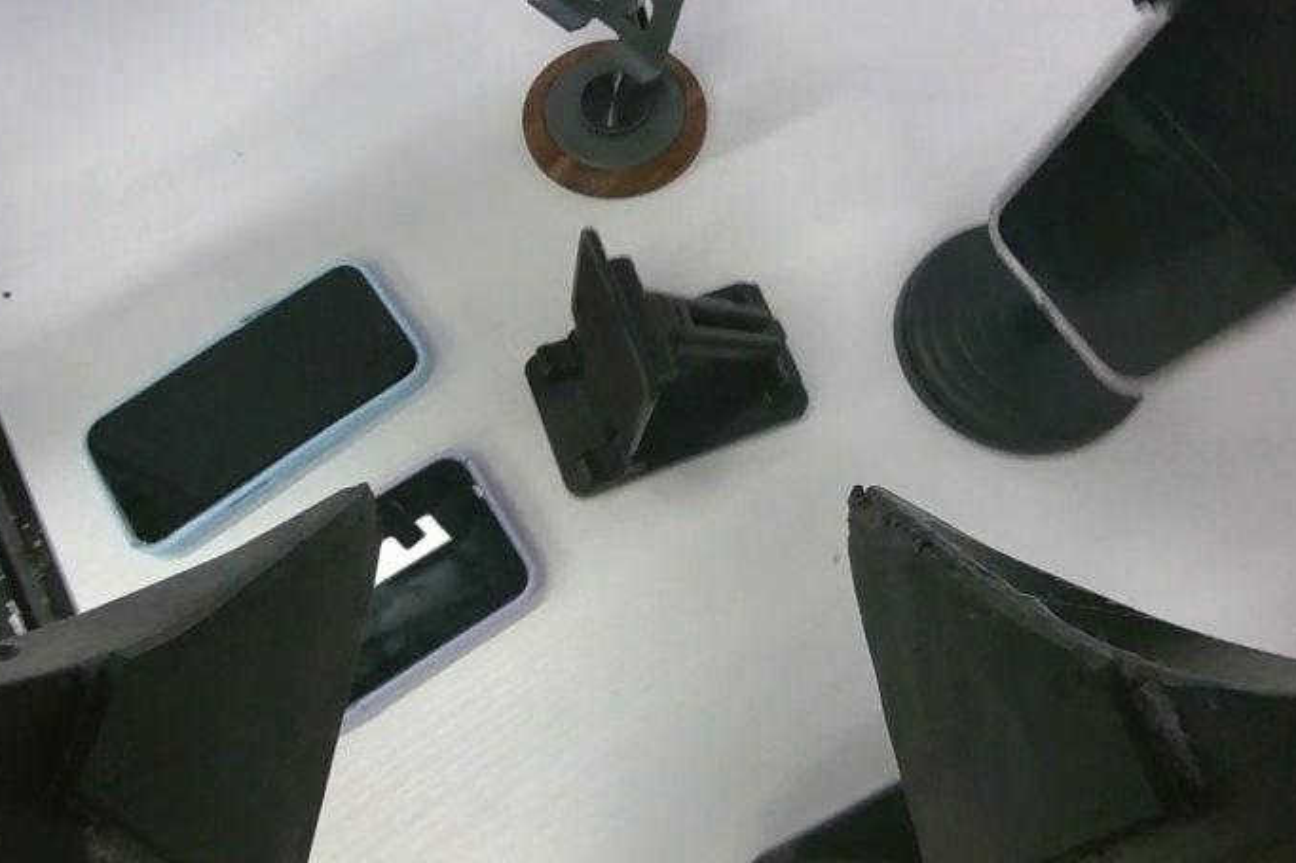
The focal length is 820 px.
Operator: I'm trying to figure out if the black folding phone stand seen at x=649, y=378 or the dark phone seen at x=236, y=418 is closer to the camera. Which?
Robot: The black folding phone stand
Operator: Length of the dark phone seen at x=236, y=418 (longest side) (cm)?
Robot: 14.6 cm
Operator: Checking: how far is the small black stand seen at x=995, y=370 from my camera right now (cm)?
Robot: 35.4 cm
